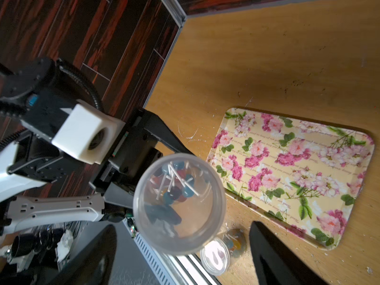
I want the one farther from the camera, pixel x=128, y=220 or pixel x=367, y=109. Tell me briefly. Of pixel x=128, y=220 and pixel x=367, y=109, the more remote from the camera is pixel x=128, y=220.
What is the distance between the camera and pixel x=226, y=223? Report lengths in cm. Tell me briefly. Along the camera's viewing axis, pixel x=226, y=223 is 40.5 centimeters out.
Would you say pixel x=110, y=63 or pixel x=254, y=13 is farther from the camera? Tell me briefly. Of pixel x=110, y=63 and pixel x=254, y=13, the one with the larger depth is pixel x=110, y=63.
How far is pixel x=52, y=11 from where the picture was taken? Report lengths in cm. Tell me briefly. The camera is separated from pixel x=52, y=11 by 46.2 centimeters.
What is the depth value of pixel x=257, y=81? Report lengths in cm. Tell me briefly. Looking through the camera, pixel x=257, y=81 is about 45.2 centimeters away.
